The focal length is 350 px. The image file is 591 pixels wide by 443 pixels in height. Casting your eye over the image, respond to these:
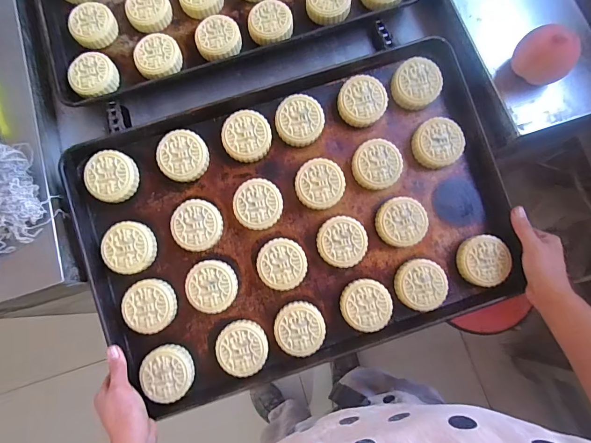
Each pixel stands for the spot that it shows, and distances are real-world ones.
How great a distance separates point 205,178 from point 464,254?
397mm

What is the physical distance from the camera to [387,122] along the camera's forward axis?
0.544 m

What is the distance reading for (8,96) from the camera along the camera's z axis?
0.557 metres

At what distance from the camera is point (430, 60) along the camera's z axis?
0.536m

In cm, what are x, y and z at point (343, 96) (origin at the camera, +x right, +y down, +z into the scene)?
(7.0, -18.4, 52.1)

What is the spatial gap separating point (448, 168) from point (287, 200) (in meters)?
0.251

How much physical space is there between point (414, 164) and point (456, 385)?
1.019 m

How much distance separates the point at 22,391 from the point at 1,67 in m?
1.456

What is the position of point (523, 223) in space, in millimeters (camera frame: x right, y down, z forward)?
(316, 2, 490)

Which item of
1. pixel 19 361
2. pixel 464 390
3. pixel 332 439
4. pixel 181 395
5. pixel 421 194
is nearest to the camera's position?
pixel 332 439

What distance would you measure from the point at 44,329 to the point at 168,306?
1455 mm

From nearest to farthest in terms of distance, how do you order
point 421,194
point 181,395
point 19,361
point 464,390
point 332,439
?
point 332,439 → point 181,395 → point 421,194 → point 464,390 → point 19,361

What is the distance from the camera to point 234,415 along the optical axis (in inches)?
48.24

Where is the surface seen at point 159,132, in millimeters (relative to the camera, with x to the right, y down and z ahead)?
(-199, -131, 518)

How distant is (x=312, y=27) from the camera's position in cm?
57.8

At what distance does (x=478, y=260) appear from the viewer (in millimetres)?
507

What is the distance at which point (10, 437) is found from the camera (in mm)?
1387

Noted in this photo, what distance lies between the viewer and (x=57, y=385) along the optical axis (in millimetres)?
1579

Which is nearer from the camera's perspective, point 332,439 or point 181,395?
point 332,439

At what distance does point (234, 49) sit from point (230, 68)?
3.7 centimetres

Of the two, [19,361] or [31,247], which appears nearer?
[31,247]

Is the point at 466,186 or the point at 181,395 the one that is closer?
the point at 181,395

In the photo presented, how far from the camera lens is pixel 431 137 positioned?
0.516 meters
